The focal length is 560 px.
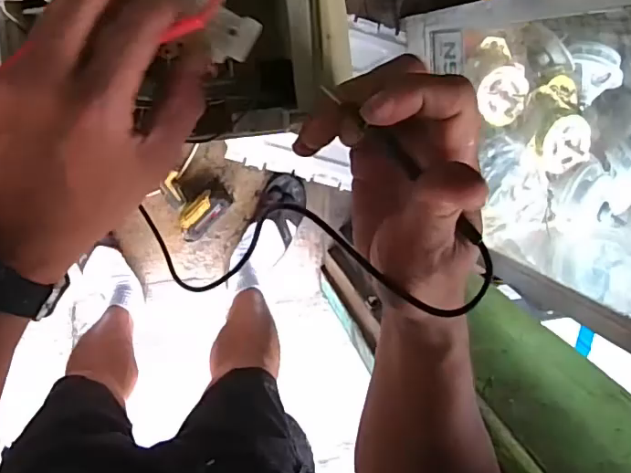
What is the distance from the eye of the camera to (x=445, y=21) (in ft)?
3.192

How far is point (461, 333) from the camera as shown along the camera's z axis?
311 mm

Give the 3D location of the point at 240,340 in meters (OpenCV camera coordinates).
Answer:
(-0.121, 0.178, 0.940)

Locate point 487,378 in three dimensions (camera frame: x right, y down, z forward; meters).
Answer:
(0.220, 0.180, 0.669)

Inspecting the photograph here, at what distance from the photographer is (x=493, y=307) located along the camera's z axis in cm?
87.7

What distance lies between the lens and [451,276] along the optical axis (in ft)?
0.862

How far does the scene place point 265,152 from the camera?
3.951 feet

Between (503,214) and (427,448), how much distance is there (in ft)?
2.548

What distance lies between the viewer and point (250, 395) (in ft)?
2.494

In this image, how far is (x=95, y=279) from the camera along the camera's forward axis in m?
1.170

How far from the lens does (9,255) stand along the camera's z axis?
0.227m

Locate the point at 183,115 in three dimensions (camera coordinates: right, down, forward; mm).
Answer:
(-62, -57, 256)

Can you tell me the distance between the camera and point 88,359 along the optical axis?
0.891m
